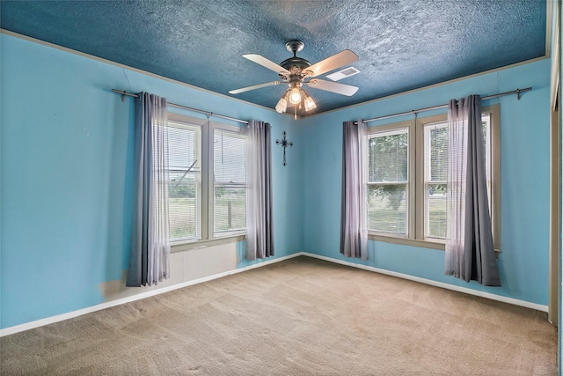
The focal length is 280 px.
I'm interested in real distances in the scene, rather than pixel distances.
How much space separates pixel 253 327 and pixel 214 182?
211 centimetres

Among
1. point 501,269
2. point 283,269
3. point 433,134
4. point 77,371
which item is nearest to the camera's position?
point 77,371

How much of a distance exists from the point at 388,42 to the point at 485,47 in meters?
0.99

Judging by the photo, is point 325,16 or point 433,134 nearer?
point 325,16

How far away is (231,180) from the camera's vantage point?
4.31 metres

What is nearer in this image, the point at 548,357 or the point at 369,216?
the point at 548,357

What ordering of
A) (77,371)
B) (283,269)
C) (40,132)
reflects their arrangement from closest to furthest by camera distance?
(77,371), (40,132), (283,269)

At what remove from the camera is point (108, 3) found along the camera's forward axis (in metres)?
2.13

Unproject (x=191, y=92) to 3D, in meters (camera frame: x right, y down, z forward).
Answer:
(-1.23, -1.30, 3.81)

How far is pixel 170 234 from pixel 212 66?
6.93 feet

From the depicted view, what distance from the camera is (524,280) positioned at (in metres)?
3.08

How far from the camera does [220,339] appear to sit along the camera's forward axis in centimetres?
245

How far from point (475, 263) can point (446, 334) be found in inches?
46.7

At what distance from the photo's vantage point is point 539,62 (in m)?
3.00

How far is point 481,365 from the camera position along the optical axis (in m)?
2.09

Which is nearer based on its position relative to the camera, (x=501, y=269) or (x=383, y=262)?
(x=501, y=269)

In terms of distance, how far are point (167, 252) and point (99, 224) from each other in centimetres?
79

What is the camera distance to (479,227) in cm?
321

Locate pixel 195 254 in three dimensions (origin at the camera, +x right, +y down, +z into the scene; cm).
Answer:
(-118, 92, 384)

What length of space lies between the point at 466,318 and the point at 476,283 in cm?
79

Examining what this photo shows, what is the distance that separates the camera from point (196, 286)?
3.73m

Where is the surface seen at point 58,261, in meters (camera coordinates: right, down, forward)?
(-2.20, 0.73, 2.75)

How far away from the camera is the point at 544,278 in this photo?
2957 mm
